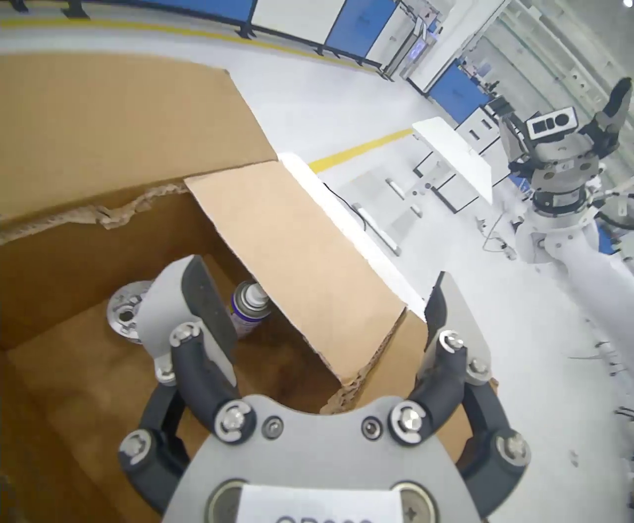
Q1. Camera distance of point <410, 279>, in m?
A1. 1.599 m

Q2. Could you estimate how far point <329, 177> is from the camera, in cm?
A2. 175.0 cm

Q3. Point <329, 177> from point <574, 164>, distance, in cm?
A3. 159.7 cm

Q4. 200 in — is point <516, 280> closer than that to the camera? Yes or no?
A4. Yes

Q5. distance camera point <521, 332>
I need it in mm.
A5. 2122 mm

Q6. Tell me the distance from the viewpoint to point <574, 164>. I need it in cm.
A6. 25.8 cm

